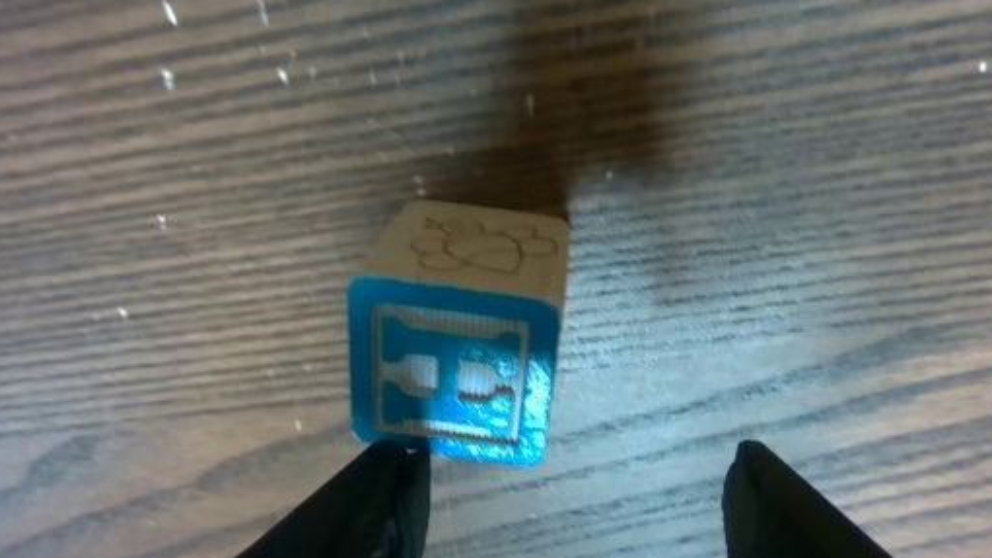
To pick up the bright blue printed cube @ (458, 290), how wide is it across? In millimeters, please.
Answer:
28 millimeters
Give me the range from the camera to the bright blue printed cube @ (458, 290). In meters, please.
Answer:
0.084 meters
